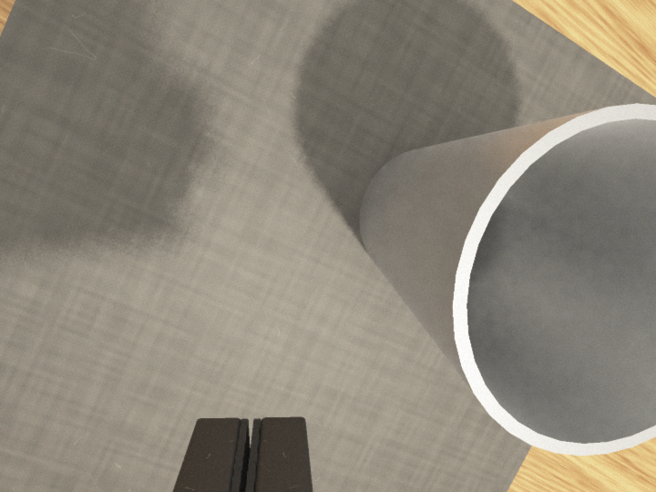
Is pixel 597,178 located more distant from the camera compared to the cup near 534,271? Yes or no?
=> No.
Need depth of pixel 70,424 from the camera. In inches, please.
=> Around 8.3 in.
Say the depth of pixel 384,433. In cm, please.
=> Around 24.2 cm.
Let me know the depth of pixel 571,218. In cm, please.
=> Around 18.3 cm.
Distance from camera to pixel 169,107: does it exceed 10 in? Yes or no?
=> No.
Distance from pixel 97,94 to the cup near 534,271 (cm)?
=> Around 16.2 cm.
